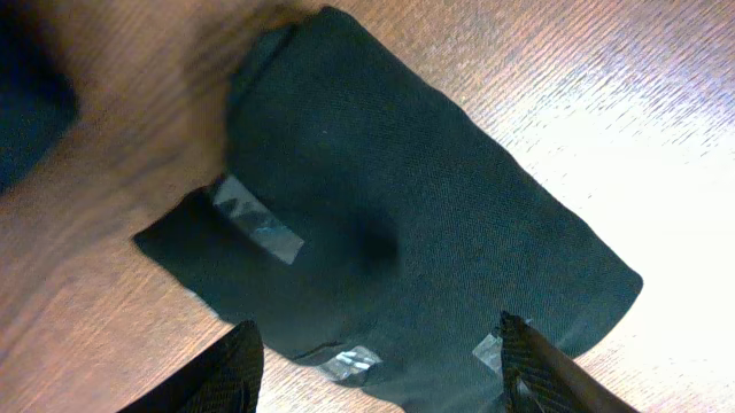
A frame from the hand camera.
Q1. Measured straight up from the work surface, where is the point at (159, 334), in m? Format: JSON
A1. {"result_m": 0.00}

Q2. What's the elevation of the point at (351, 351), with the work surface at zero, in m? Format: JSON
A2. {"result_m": 0.04}

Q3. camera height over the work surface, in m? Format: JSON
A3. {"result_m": 0.18}

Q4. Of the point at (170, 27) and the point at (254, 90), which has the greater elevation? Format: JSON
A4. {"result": "point at (254, 90)"}

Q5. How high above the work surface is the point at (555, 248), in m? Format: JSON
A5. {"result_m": 0.03}

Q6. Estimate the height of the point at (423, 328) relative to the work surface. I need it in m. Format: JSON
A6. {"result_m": 0.04}

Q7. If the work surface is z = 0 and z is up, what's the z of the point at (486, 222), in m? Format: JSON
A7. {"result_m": 0.04}

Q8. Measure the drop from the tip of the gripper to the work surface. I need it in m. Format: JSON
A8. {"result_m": 0.09}

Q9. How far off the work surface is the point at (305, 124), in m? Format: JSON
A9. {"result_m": 0.04}

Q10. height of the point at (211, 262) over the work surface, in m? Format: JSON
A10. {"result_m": 0.05}

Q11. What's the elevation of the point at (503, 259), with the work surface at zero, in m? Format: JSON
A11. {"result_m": 0.04}

